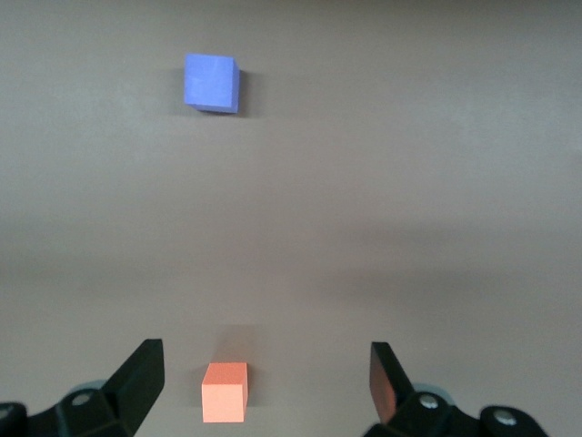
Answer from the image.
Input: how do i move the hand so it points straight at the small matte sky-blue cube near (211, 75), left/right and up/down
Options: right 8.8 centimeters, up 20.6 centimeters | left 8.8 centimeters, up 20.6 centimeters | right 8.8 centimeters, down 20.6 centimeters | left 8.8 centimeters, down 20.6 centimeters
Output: left 8.8 centimeters, up 20.6 centimeters
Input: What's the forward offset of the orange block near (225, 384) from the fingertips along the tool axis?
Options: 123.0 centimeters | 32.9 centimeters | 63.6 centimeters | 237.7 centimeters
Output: 32.9 centimeters
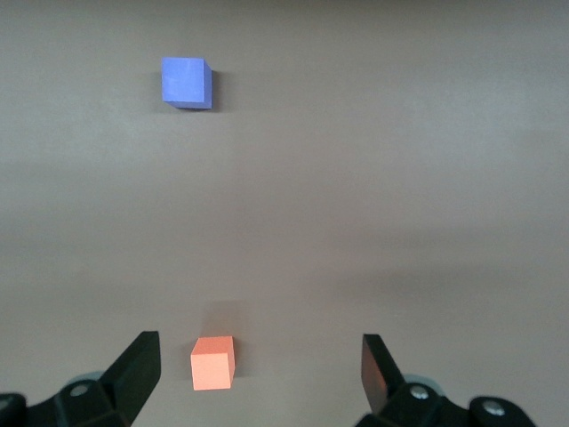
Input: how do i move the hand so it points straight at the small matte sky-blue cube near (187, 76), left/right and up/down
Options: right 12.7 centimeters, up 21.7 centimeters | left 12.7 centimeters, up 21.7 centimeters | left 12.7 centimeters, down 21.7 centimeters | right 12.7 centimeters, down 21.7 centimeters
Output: left 12.7 centimeters, up 21.7 centimeters
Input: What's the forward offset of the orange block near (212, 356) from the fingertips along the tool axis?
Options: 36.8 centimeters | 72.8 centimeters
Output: 36.8 centimeters
